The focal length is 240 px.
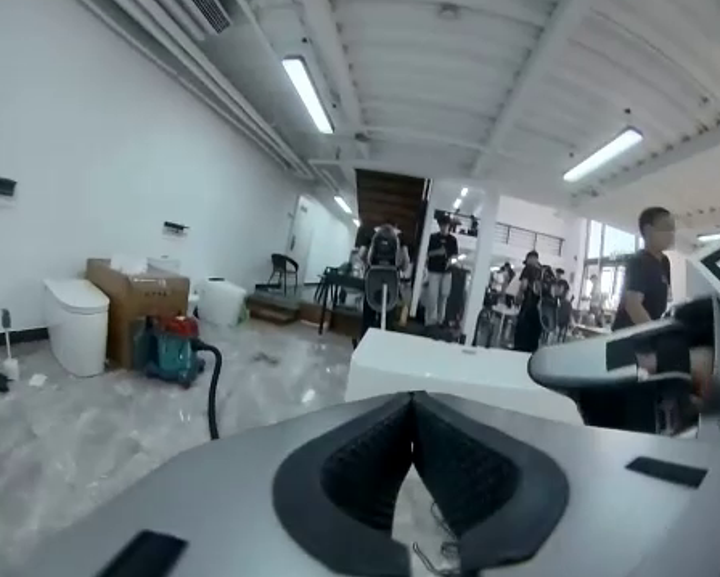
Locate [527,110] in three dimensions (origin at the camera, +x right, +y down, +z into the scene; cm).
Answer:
(165.6, -186.4, 175.3)

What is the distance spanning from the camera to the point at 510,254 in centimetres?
386.5

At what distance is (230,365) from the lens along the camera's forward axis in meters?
1.978

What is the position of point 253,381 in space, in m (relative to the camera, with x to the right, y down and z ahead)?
(-0.838, 0.715, 1.811)

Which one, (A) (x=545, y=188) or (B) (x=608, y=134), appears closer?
(B) (x=608, y=134)

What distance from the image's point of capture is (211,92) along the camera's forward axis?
2.149 meters

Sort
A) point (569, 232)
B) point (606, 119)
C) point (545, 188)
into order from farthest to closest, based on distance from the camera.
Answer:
point (569, 232), point (545, 188), point (606, 119)

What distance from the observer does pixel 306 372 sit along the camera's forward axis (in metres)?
2.158

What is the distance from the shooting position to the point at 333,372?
2253 mm

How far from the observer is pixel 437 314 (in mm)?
3670

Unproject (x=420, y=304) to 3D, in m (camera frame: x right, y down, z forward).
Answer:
(0.973, 0.270, 3.867)

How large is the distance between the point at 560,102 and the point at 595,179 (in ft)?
5.831

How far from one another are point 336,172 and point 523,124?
3.434 m

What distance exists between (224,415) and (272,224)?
12.161ft

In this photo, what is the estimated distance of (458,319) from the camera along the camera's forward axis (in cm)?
387.1

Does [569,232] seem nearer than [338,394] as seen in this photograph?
No

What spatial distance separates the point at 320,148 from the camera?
12.444 ft

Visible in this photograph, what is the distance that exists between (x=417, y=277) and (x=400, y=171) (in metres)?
1.732

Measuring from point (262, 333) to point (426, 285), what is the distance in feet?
8.055

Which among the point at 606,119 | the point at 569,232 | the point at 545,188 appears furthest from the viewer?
the point at 569,232

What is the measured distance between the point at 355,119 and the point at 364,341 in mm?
2656

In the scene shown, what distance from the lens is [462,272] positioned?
3.871 metres

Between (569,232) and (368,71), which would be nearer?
(368,71)
